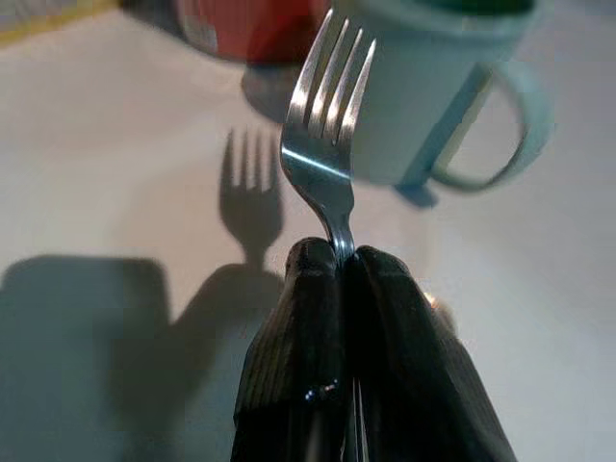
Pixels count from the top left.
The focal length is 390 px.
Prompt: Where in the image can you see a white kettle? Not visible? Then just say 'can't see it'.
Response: can't see it

